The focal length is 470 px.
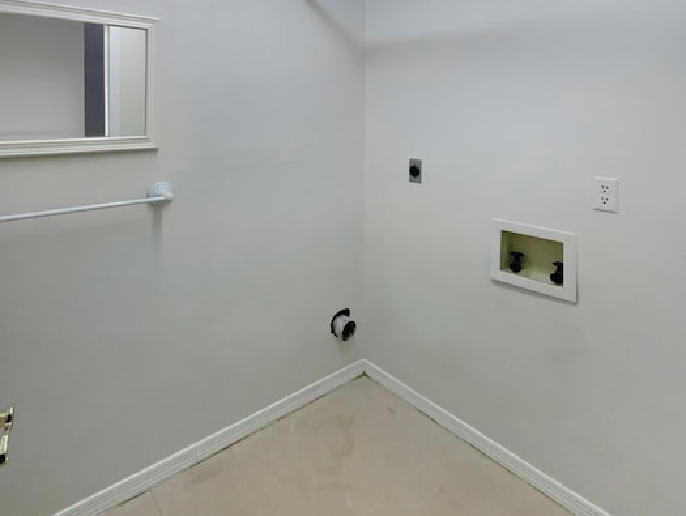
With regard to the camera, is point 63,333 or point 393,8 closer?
point 63,333

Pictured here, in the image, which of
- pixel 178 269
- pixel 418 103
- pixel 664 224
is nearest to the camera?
pixel 664 224

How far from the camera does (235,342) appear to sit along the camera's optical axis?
6.51ft

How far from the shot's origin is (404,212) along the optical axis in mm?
2201

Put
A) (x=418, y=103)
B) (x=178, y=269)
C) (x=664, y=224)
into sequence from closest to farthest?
(x=664, y=224)
(x=178, y=269)
(x=418, y=103)

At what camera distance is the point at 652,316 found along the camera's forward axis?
150cm

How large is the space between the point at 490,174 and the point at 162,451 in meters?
1.69

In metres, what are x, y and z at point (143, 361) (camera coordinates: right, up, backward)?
(-0.74, -0.38, -1.69)

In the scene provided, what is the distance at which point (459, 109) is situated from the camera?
1899 millimetres

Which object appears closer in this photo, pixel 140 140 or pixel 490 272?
pixel 140 140

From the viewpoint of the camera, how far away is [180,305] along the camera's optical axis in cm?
177

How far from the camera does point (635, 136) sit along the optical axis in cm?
146

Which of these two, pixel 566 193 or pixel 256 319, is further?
pixel 256 319

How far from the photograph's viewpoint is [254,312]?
2.02 meters

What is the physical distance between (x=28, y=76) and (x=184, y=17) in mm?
560

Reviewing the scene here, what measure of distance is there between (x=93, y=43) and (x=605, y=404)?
204 centimetres

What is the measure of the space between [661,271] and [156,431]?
5.99 feet

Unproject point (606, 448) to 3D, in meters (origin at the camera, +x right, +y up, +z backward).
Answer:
(0.90, -0.65, -1.66)

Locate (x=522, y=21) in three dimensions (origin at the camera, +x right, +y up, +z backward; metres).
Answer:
(0.62, 0.83, -1.67)

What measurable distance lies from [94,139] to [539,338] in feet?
5.60

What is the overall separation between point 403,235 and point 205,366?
1.07 metres

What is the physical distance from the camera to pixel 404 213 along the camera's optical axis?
2.20m

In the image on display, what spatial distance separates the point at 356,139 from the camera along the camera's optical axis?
2.27 meters
